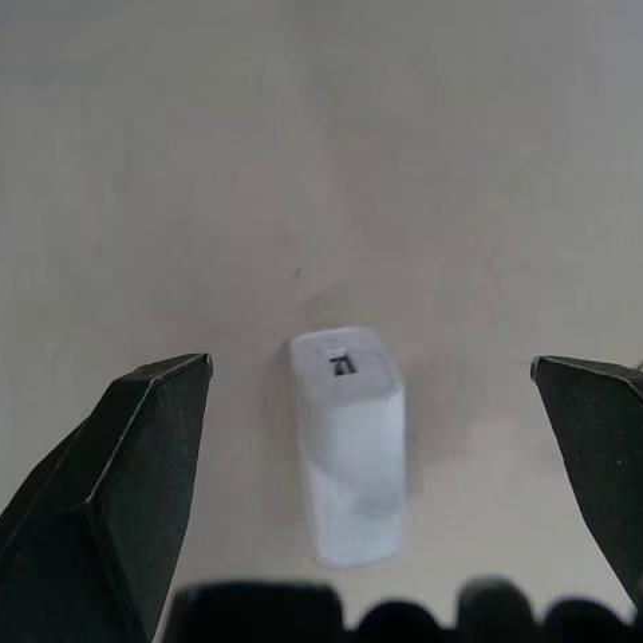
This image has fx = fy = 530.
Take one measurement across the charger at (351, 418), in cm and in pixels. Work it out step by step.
Physical size ≈ 5.9 cm
Edge pixels: (342, 327), (367, 563)
Apparent size = √((367 - 342)² + (563 - 327)²) = 237 px
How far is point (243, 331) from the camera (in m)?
0.134
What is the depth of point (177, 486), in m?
0.083
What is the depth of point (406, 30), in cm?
11.6
